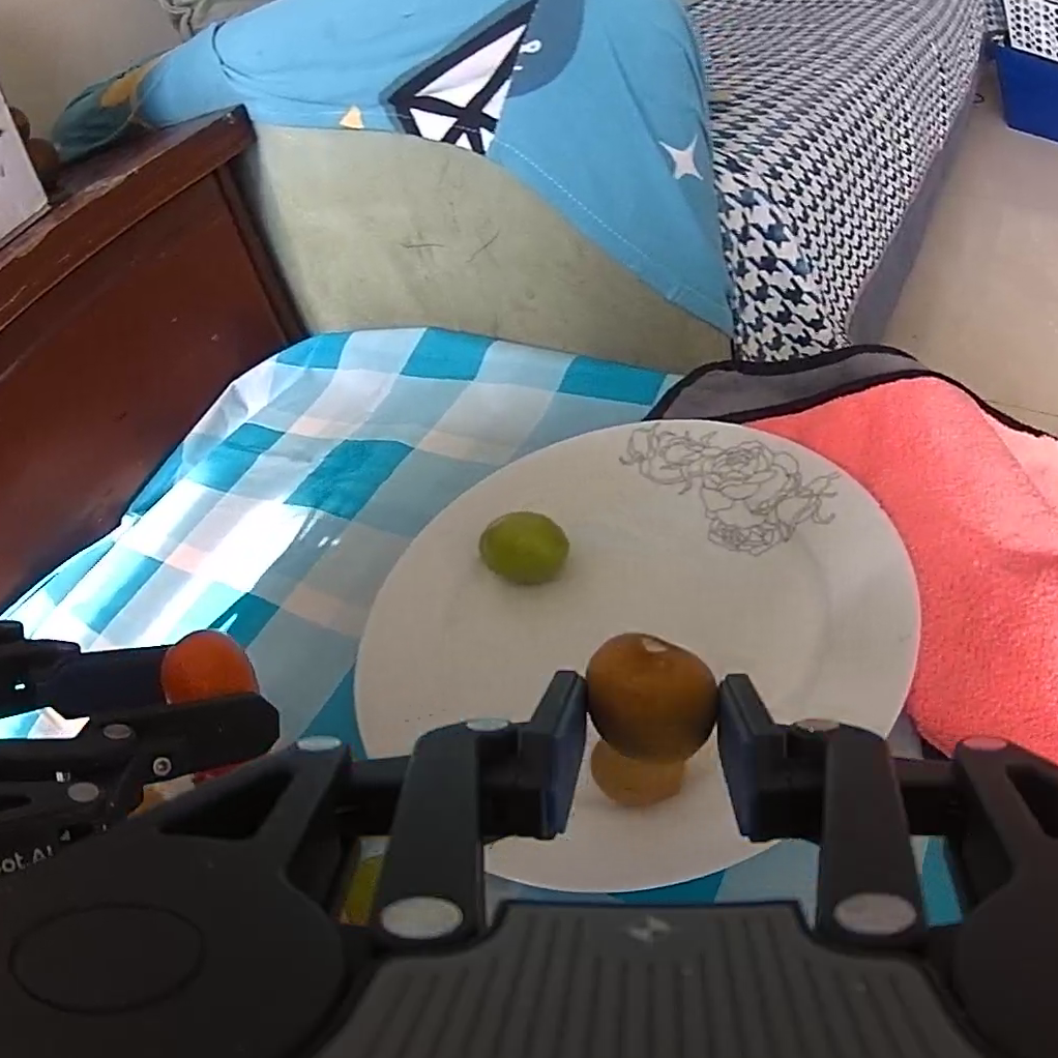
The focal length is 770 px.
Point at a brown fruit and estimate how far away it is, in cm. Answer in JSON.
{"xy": [648, 689], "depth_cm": 13.3}
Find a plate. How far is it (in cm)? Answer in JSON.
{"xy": [735, 545], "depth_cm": 29.6}
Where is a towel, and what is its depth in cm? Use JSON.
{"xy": [1022, 656], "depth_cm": 21.4}
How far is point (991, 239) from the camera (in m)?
1.093
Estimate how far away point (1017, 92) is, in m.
1.354
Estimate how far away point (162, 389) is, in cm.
42.0
